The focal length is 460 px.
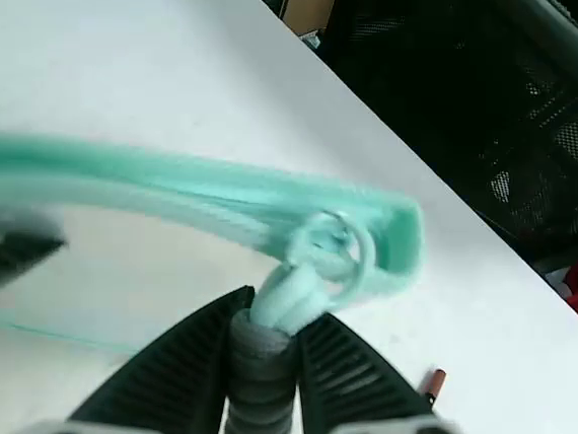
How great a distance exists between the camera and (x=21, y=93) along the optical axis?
1.094ft

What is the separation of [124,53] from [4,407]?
0.923ft

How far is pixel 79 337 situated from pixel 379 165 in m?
0.30

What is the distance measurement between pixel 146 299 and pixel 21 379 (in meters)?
0.08

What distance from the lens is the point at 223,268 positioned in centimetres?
33.1

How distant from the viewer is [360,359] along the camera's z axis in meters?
0.10

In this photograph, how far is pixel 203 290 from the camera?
31.7cm

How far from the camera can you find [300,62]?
474 millimetres

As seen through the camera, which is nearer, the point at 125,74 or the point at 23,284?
the point at 23,284

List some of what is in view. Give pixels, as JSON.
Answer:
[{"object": "mint-green zip pull cord", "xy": [300, 273]}]

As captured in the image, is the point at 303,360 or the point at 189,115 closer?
the point at 303,360

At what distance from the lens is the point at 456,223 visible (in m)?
0.45

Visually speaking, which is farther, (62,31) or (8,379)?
(62,31)

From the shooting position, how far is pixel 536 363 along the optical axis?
41.6 cm

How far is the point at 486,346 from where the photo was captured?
15.68 inches

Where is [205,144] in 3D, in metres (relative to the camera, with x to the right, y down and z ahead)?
(-0.069, -0.060, 0.378)

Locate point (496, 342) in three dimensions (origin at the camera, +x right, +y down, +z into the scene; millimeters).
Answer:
(183, 111, 405)
